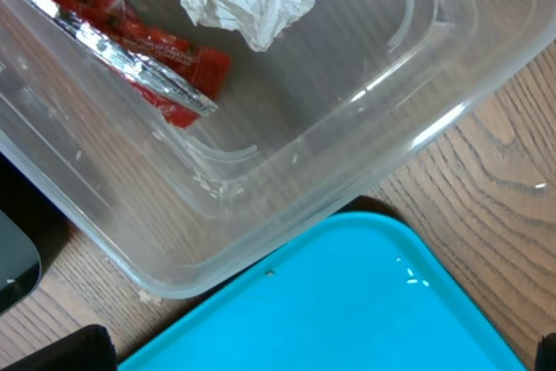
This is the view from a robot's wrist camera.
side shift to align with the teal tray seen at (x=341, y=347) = right: 1.0 centimeters
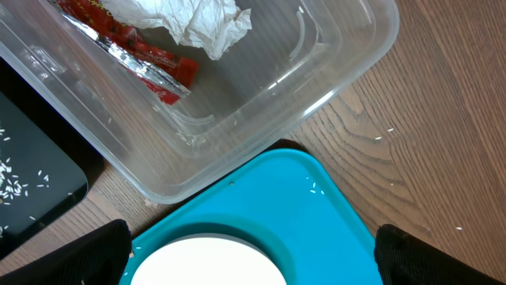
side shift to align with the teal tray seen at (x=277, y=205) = right: 2.6 centimeters
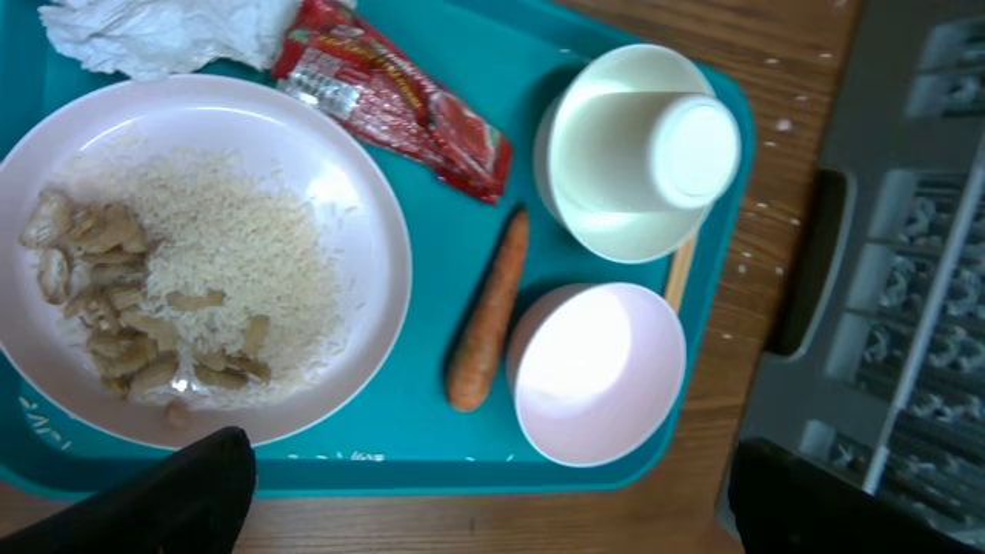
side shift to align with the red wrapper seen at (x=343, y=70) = left: 7.3 centimeters
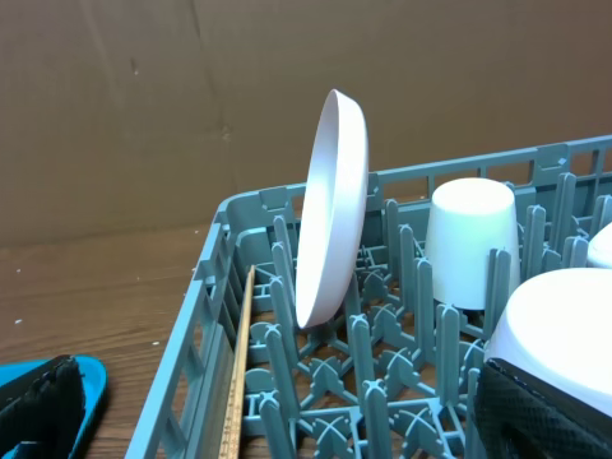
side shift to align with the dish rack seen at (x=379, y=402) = right: 5.2 centimeters
